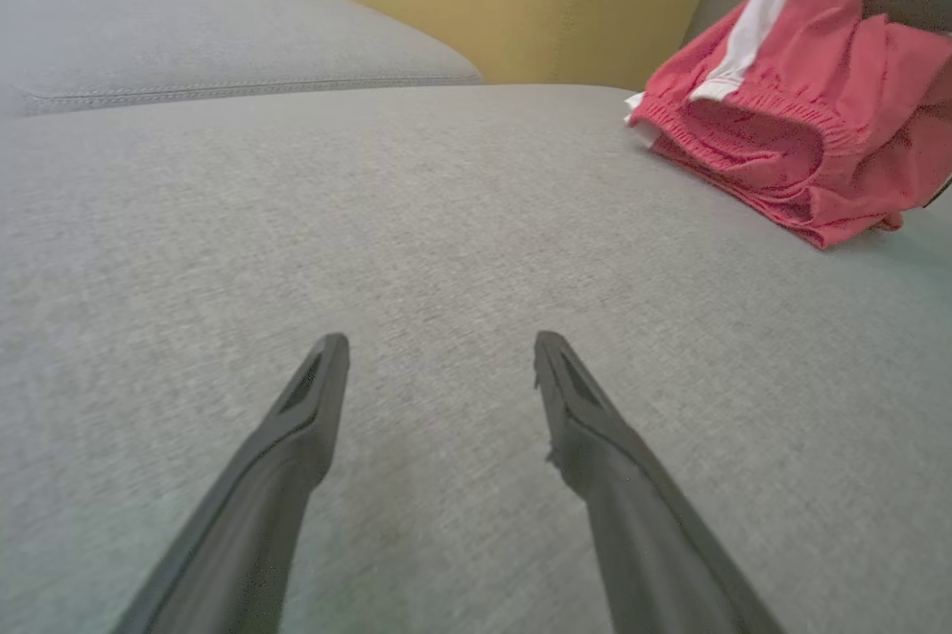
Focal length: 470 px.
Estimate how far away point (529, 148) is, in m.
0.268
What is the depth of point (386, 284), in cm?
15.0
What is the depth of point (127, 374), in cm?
11.0
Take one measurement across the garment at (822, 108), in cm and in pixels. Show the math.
Actual size ≈ 15.0 cm
Edges: (736, 7), (907, 209)
Apparent size = √((907 − 736)² + (209 − 7)²) = 265 px
